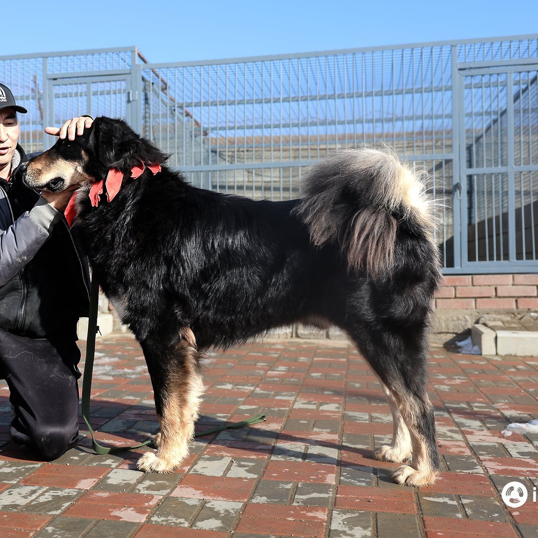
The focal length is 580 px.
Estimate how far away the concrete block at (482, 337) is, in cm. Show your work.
Edge pixels: (483, 325), (483, 355)
True size ≈ 30.0 cm
Size in the image = 355 - 325 = 30 px
Distance = focal length × true size / size in the image = 580 × 30.0 / 30 = 580.0 cm
